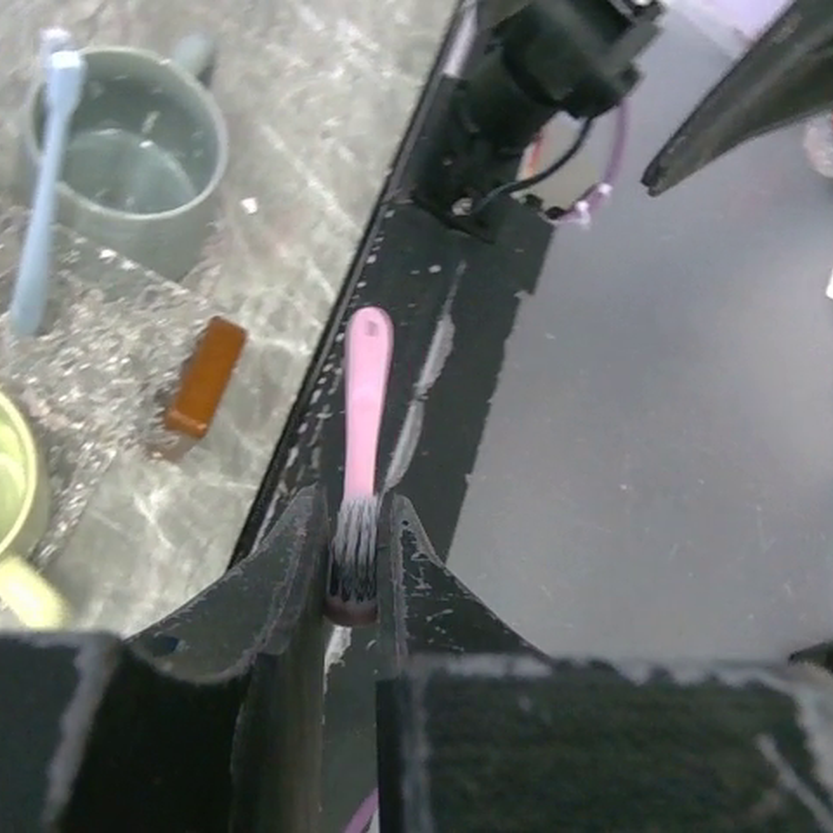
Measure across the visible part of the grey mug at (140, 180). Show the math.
Real size ≈ 9.9 cm
Edges: (127, 255), (162, 58)
Size in pixels = √((162 - 127)² + (255 - 58)²) = 200 px
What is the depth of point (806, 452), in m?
0.64
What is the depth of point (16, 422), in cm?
29.9
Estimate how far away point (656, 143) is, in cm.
64.3
